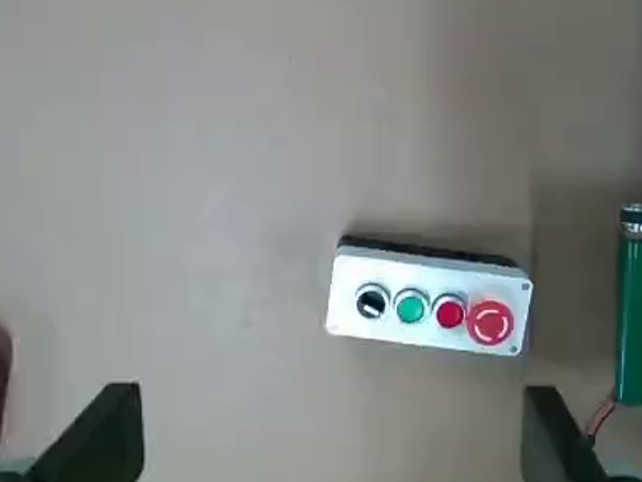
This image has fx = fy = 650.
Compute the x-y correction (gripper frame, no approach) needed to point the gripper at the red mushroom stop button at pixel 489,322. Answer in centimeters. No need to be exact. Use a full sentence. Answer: In the tool frame, pointing the fingers straight at the red mushroom stop button at pixel 489,322 calls for a shift of 10 centimeters right and 11 centimeters down.
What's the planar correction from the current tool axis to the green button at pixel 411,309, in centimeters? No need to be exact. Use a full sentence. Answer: To line the gripper up with the green button at pixel 411,309 in its own frame, it should move 4 centimeters right and 10 centimeters down.
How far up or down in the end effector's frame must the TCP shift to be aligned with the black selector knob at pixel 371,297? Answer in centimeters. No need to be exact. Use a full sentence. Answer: In the gripper's own frame, the vertical correction needed to align with the black selector knob at pixel 371,297 is 9 centimeters down.
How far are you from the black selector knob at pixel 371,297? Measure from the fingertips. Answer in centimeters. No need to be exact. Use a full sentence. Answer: From the fingertips, the distance to the black selector knob at pixel 371,297 comes to 39 centimeters.
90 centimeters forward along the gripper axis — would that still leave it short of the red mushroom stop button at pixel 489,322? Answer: no
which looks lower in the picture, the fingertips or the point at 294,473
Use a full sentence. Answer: The point at 294,473 is lower in the picture.
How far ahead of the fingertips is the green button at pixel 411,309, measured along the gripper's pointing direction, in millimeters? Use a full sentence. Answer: The gripper's remaining advance to be level with the green button at pixel 411,309 is 377 millimeters.
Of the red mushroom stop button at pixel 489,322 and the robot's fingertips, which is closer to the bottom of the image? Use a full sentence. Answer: The robot's fingertips are nearer the bottom of the image than the red mushroom stop button at pixel 489,322.
